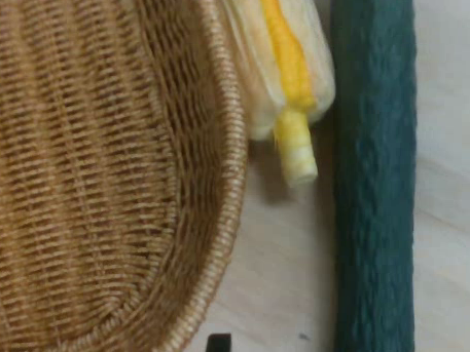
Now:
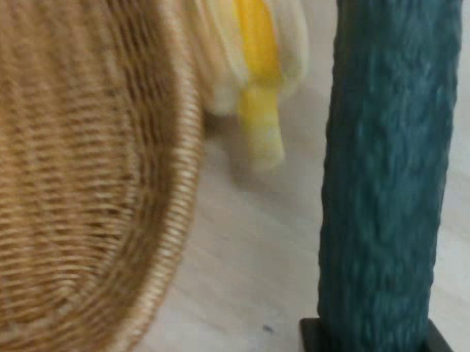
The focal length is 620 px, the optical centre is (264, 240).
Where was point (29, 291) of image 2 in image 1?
[75, 309]
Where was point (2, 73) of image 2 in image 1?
[52, 111]
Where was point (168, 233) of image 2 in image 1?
[219, 235]
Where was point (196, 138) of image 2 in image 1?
[244, 150]
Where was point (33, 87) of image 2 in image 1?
[81, 123]
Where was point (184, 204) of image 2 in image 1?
[234, 209]
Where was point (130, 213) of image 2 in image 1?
[171, 232]
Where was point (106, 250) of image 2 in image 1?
[149, 267]
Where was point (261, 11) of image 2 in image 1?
[294, 41]
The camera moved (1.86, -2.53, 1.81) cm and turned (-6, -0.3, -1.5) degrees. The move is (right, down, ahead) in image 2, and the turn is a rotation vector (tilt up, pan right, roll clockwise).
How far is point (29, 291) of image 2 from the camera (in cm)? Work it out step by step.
Same point in image 1: (75, 309)
Lens distortion: small
With the camera's turn undone = (75, 309) rotated by (6, 0.3, 1.5) degrees = (79, 239)
Shift in y = 239 − 291 = -52 px
Pixels from centre = 239 − 240 = -1 px
Depth = (focal length × move down − pixels from centre × move ahead) / shift = (620 × (-2.53) − (-1) × 1.81) / (-52) = (-1568.6 − (-1.81)) / (-52) = -1566.79 / (-52) = 30.1 cm
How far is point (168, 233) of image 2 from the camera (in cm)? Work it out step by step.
Same point in image 1: (219, 235)
Lens distortion: small
With the camera's turn undone = (219, 235) rotated by (6, 0.3, 1.5) degrees = (223, 169)
Shift in y = 169 − 233 = -64 px
Pixels from centre = 169 − 240 = -71 px
Depth = (focal length × move down − pixels from centre × move ahead) / shift = (620 × (-2.53) − (-71) × 1.81) / (-64) = (-1568.6 − (-128.51)) / (-64) = -1440.09 / (-64) = 22.5 cm
